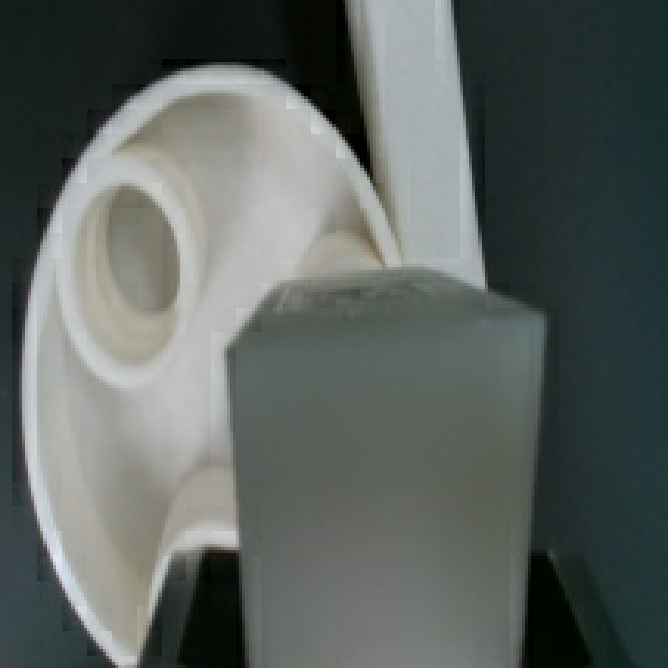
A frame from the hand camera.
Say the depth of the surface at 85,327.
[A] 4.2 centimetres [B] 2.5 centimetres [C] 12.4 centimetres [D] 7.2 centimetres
[C]
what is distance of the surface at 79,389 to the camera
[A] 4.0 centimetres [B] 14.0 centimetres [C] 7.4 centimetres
[B]
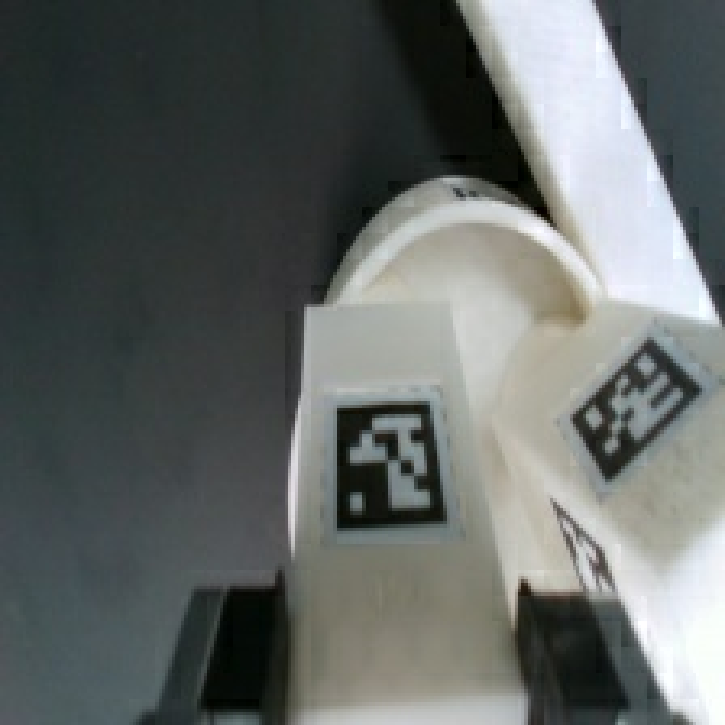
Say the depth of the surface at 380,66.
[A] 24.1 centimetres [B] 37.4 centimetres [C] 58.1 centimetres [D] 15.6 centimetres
[D]
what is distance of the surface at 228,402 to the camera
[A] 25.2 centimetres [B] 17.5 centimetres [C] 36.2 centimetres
[B]
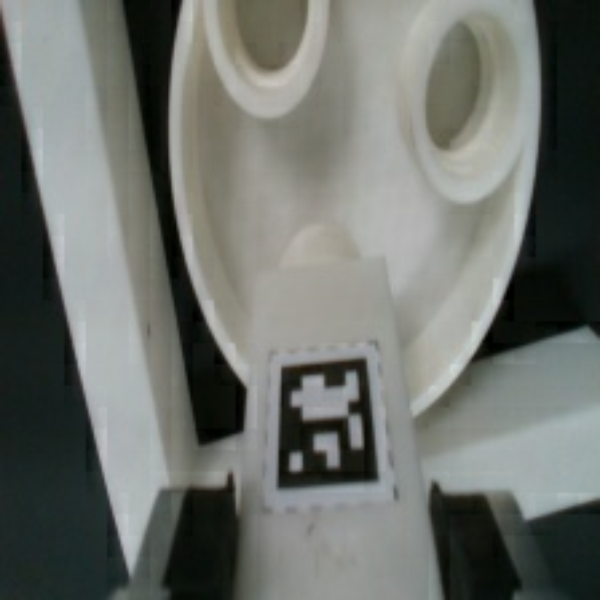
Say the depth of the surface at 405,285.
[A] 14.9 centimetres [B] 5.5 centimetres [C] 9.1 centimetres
[A]
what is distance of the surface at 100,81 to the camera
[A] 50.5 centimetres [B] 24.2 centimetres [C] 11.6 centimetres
[C]
